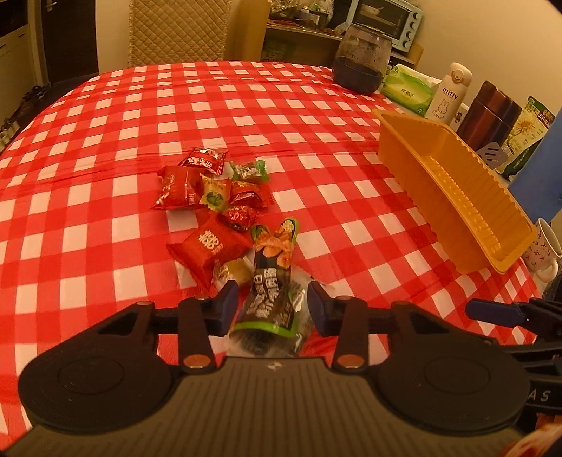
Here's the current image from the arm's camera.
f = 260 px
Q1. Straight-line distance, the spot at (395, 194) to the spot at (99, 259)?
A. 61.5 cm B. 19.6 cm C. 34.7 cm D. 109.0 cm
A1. C. 34.7 cm

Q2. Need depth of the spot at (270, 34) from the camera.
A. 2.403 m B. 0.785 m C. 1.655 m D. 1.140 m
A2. D. 1.140 m

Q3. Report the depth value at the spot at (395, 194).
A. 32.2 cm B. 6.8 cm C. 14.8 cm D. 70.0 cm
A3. A. 32.2 cm

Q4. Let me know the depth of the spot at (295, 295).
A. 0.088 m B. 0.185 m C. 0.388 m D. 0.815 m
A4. B. 0.185 m

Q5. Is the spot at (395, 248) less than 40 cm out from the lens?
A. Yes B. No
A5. A. Yes

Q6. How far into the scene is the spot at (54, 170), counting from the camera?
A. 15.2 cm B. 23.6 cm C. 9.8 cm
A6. B. 23.6 cm

